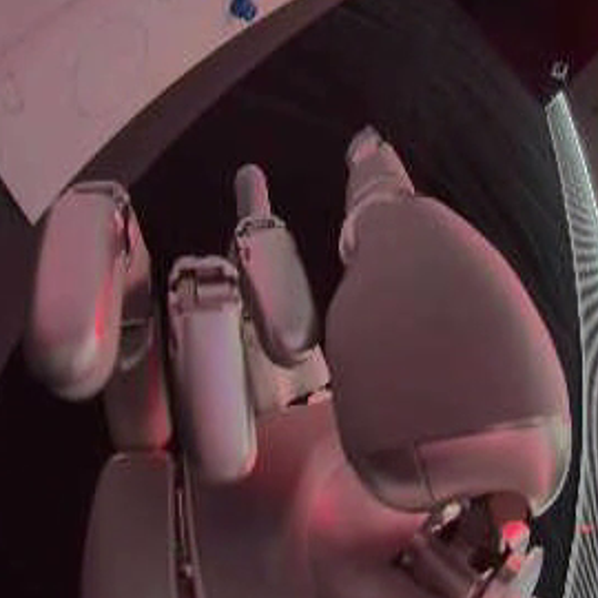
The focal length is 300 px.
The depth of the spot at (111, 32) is 137 mm.
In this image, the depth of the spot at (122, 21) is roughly 138 mm.
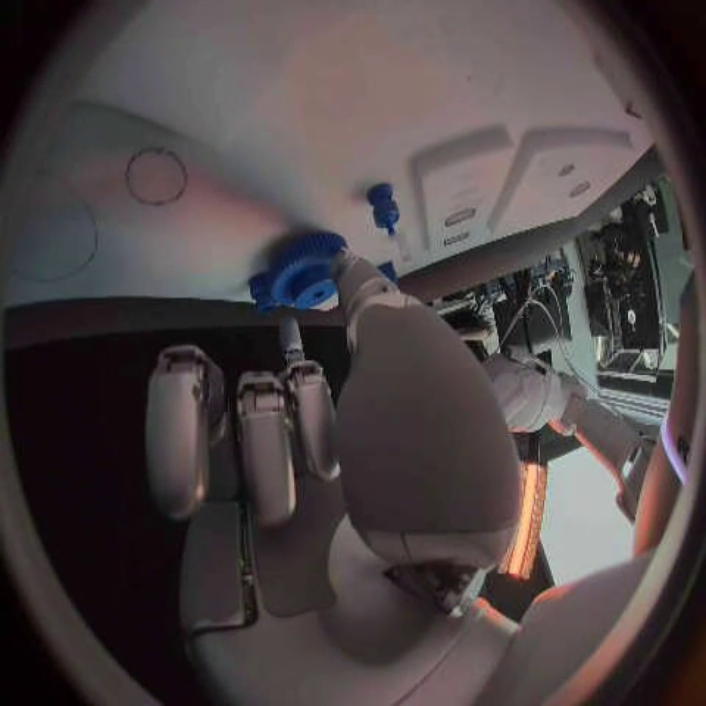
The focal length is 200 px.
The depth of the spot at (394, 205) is 94 mm.
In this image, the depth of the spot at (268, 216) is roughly 89 mm.
